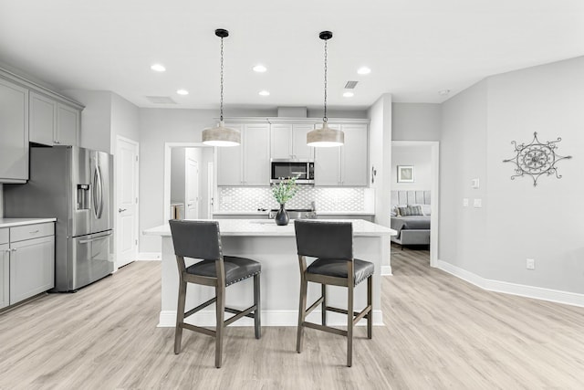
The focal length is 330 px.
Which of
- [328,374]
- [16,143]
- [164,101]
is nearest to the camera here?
[328,374]

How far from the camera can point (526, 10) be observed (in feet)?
8.90

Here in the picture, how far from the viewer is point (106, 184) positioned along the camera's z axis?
14.7 ft

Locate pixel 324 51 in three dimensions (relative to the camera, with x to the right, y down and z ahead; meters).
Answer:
(0.34, -1.52, 3.52)

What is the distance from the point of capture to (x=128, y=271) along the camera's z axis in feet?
16.3

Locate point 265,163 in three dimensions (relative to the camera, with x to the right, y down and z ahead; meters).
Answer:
(-0.45, -0.52, 5.60)

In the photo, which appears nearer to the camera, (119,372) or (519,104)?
(119,372)

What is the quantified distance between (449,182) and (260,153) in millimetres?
3043

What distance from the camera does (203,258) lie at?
2346 mm

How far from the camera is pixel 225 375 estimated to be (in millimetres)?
2180

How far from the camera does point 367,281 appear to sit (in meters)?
2.82

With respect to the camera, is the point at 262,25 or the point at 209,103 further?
the point at 209,103

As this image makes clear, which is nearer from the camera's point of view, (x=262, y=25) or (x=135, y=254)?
(x=262, y=25)

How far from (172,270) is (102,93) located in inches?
133

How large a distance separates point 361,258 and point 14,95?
13.3 ft

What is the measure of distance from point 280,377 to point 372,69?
3450 millimetres

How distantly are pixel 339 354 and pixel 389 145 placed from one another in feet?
11.1

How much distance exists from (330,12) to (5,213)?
4.19 meters

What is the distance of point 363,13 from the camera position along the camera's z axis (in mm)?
2762

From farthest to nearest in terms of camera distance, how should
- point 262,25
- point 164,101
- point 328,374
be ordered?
point 164,101
point 262,25
point 328,374

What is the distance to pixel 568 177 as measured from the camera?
370 cm

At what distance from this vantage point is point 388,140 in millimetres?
5008

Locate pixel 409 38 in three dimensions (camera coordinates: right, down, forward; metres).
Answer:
(1.14, -1.51, 3.22)
